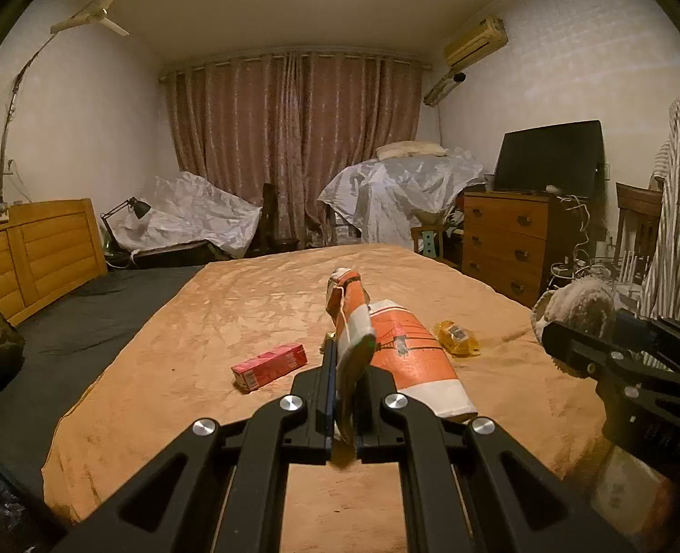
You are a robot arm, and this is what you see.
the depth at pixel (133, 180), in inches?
around 69.8 inches

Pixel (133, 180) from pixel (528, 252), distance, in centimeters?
around 287.3 centimeters

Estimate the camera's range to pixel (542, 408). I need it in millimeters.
around 307 millimeters

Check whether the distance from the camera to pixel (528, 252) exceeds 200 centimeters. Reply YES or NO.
NO

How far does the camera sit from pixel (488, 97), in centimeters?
around 176.9 centimeters

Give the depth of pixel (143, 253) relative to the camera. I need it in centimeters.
around 147.3 centimeters

